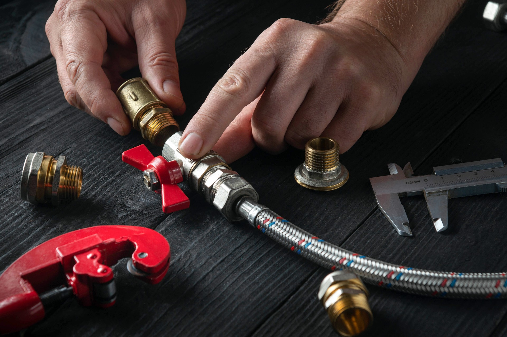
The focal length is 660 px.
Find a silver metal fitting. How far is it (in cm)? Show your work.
Position in the image: (211, 178)
Edge pixels: (165, 141), (256, 200)
Apparent span = √((256 − 165)² + (200 − 141)²) = 108 px
True span ≈ 6.0 cm
Depth = focal length × true span ÷ apparent span = 660 × 6.0 ÷ 108 = 36.7 cm
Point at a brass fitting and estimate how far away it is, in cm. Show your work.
Position in the image: (147, 111)
Edge pixels: (125, 82), (167, 138)
Apparent span = √((167 − 125)² + (138 − 82)²) = 70 px
True span ≈ 4.4 cm
Depth = focal length × true span ÷ apparent span = 660 × 4.4 ÷ 70 = 41.5 cm
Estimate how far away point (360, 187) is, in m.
0.390
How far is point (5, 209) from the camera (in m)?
0.385
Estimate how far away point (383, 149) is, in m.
0.416
